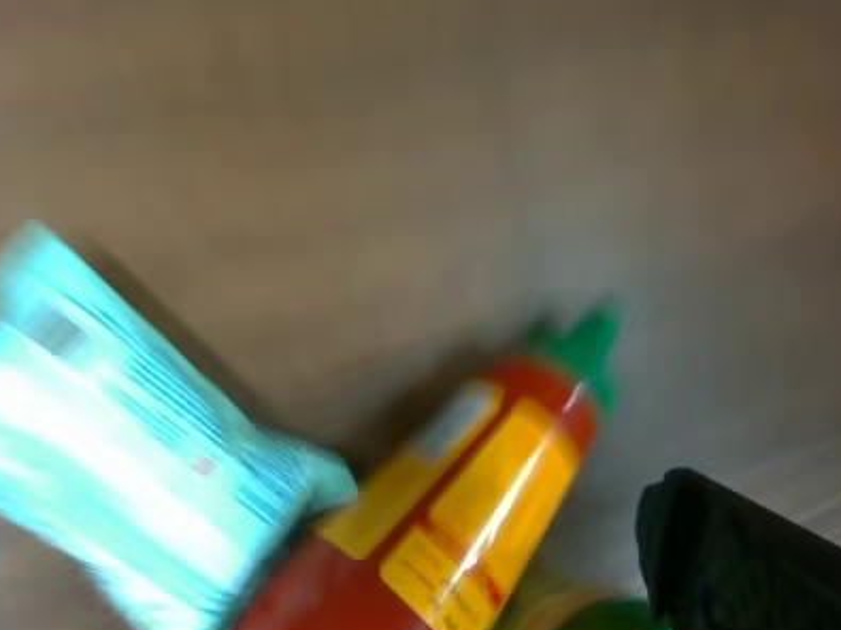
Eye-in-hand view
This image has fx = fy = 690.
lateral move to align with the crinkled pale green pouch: Left: 57 millimetres.
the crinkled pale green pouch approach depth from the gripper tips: 79 millimetres.
